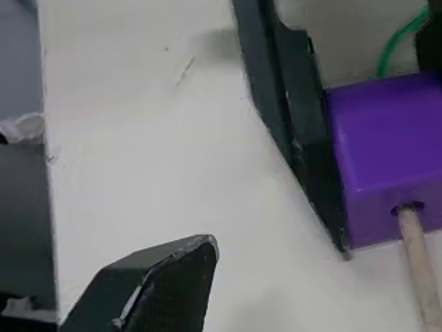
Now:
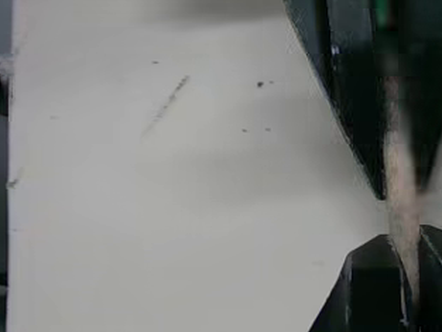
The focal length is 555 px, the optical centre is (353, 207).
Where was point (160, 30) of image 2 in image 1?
[171, 22]
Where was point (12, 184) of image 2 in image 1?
[50, 160]
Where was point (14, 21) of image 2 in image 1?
[43, 27]
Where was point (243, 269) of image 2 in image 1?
[263, 204]
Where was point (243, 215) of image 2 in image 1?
[259, 161]
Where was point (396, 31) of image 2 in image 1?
moved
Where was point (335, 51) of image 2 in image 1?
moved
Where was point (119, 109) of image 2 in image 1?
[141, 88]
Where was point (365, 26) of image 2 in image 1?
moved
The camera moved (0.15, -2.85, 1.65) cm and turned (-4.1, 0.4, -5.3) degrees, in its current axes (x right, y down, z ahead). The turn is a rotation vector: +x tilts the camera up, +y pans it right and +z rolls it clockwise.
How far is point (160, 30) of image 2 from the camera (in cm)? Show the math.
In image 1: (171, 22)
Lens distortion: small
Corrected for the turn = (171, 22) rotated by (4.1, -0.4, 5.3) degrees = (182, -41)
Parallax in y = -41 − 30 = -71 px
Pixels from centre = -41 − 207 = -248 px
Depth = (focal length × move down − pixels from centre × move ahead) / parallax = (555 × (-2.85) − (-248) × 1.65) / (-71) = (-1581.75 − (-409.2)) / (-71) = -1172.55 / (-71) = 16.5 cm
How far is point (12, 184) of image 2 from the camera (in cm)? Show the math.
In image 1: (50, 160)
Lens distortion: too large to triangulate
Depth ≈ 14.4 cm
